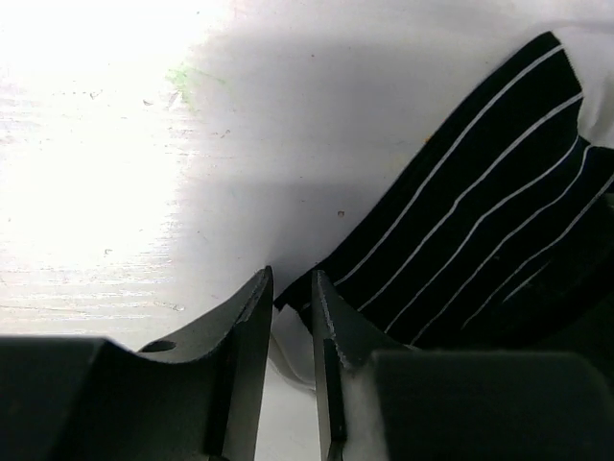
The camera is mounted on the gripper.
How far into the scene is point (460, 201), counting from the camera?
15.0 centimeters from the camera.

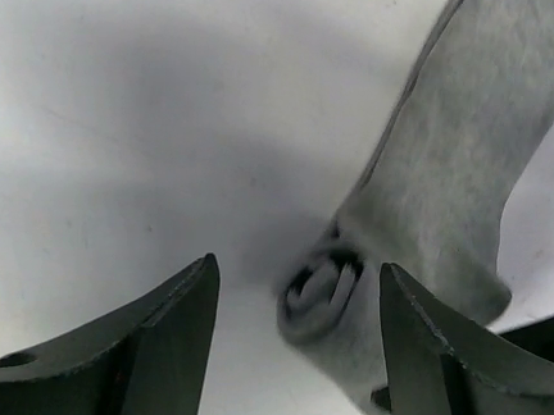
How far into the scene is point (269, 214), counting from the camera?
17.2 centimeters from the camera.

